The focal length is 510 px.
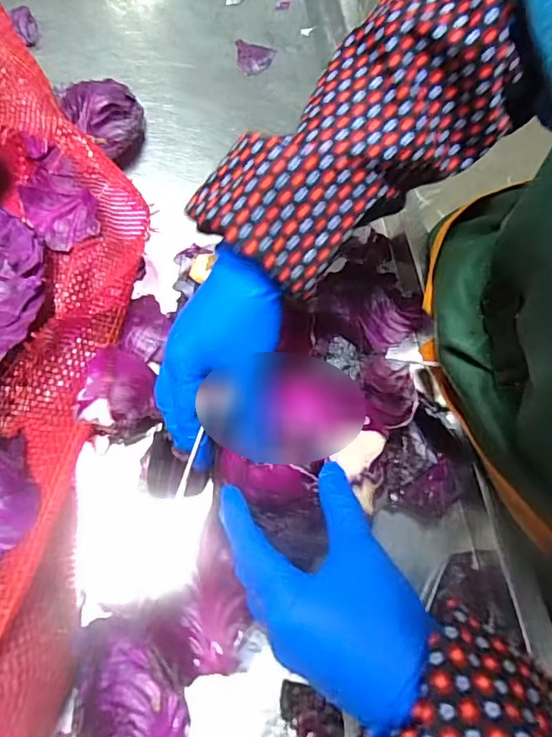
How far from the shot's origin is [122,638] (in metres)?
0.381

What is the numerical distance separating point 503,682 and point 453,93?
0.268 meters

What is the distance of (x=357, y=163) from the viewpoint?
0.266 m

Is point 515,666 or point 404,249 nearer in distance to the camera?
point 515,666

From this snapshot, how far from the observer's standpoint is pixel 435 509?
418 mm

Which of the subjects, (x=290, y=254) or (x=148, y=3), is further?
(x=148, y=3)

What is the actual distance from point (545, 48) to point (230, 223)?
0.602 ft

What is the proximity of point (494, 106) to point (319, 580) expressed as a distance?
10.18 inches

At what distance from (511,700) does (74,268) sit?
0.390 meters

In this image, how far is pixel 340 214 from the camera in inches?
10.64

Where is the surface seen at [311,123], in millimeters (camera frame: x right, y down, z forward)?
(20, -140, 272)

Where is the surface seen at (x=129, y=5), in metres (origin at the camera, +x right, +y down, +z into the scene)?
(-0.180, -0.451, 0.546)

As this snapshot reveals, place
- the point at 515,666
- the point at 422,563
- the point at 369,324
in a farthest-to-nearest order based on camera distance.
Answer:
1. the point at 369,324
2. the point at 422,563
3. the point at 515,666

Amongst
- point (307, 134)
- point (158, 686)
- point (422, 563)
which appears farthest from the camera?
point (422, 563)

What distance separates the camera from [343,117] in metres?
0.267

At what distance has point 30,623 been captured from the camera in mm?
312

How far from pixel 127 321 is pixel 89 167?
0.131 meters

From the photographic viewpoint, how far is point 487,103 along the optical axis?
0.262 m

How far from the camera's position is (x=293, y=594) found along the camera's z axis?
269 mm

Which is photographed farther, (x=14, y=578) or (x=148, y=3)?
(x=148, y=3)

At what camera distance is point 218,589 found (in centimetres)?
38.8

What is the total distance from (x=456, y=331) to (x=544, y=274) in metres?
0.128

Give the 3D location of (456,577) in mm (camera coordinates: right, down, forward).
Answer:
(126, 142, 417)
